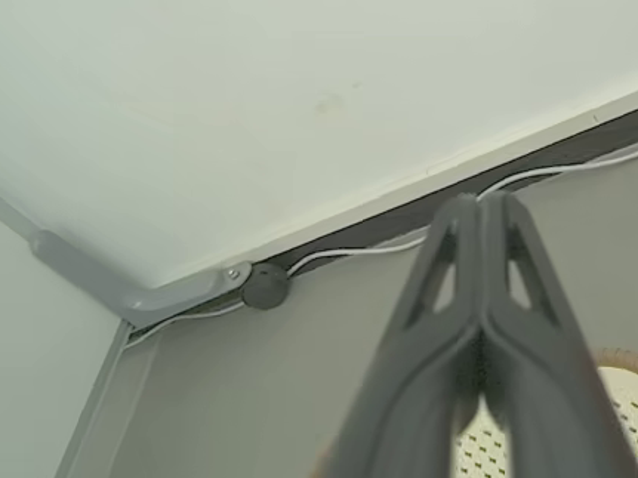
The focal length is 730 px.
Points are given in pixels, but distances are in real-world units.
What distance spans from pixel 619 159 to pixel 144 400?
623mm

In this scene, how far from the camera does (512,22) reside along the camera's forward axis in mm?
634

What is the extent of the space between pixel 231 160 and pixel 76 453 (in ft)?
1.155

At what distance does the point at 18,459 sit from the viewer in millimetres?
807

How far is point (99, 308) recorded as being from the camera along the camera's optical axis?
0.942m

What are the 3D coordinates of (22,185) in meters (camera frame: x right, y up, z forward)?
(-0.321, 0.062, 0.875)

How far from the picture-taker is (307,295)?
87.4 centimetres

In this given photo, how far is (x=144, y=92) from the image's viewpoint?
760 mm

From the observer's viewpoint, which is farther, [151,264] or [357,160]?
[151,264]

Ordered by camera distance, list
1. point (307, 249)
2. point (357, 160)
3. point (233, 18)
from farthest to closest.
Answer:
1. point (307, 249)
2. point (357, 160)
3. point (233, 18)

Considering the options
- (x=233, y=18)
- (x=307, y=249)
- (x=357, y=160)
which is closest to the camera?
(x=233, y=18)

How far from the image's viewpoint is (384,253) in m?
0.832

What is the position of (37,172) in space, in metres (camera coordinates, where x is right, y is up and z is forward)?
(-0.301, 0.076, 0.860)

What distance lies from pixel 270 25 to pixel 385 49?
109mm

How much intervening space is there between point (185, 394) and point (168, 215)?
0.677 feet

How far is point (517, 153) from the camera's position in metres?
0.723

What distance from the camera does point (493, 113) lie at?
710 millimetres

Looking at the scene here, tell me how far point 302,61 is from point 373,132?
0.106m

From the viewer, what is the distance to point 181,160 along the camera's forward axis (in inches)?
32.26

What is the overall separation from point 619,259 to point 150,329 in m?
0.619

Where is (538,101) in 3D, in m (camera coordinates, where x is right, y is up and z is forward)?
(0.215, 0.135, 0.690)

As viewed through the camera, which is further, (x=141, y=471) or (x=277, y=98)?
(x=141, y=471)
